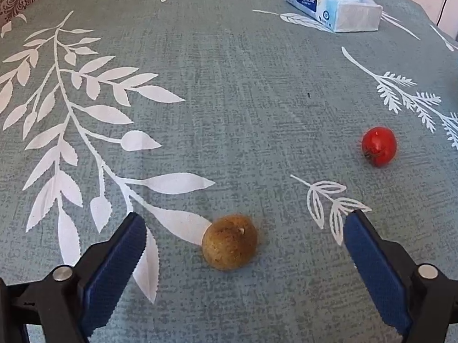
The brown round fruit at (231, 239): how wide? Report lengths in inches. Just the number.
1.1

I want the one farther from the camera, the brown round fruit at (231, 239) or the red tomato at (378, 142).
red tomato

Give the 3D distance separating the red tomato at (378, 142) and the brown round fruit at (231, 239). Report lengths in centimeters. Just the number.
12.1

